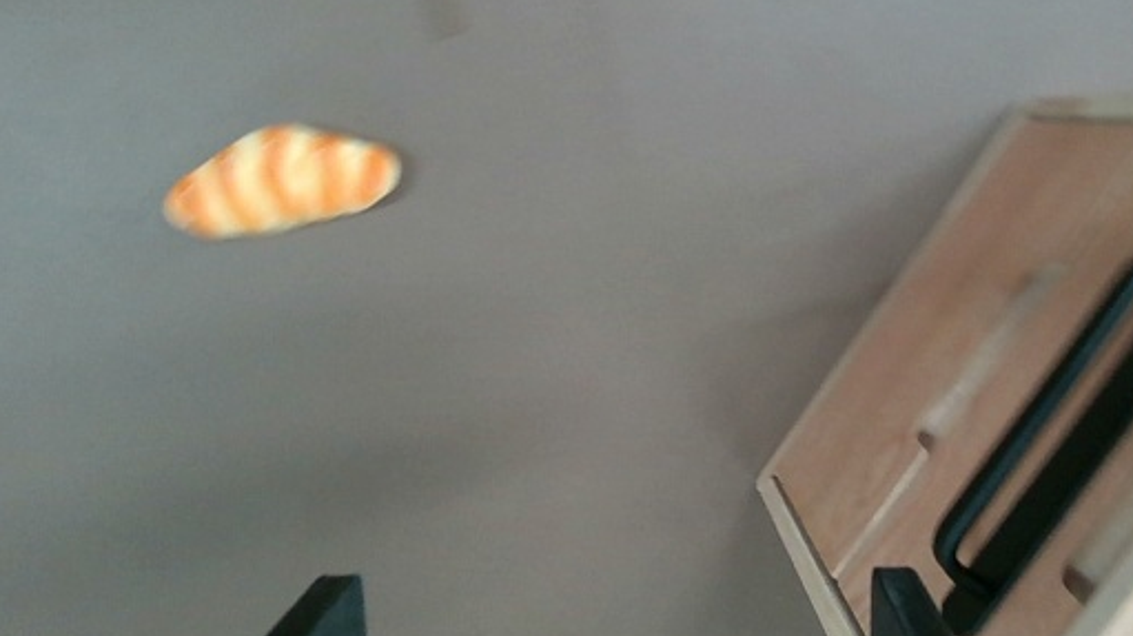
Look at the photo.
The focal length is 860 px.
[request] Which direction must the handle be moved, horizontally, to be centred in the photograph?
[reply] Left
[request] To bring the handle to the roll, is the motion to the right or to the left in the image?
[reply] Left
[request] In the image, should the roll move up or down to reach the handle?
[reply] Down
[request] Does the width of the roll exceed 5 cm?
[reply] Yes
